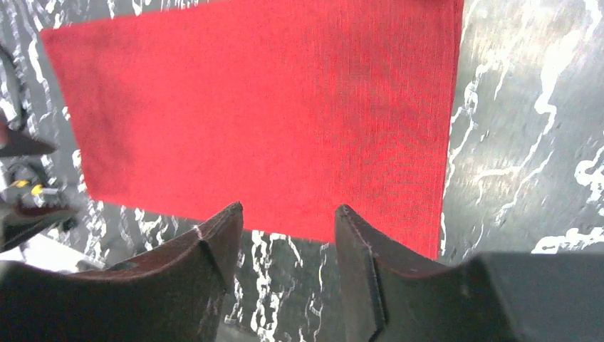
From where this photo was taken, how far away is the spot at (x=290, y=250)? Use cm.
about 37.1 cm
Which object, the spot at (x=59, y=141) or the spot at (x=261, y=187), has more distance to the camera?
the spot at (x=59, y=141)
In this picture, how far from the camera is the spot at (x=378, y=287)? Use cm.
about 7.2 cm
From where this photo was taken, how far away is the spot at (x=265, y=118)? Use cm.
about 32.0 cm
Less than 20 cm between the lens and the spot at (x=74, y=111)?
no
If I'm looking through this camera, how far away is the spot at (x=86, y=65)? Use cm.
about 39.9 cm
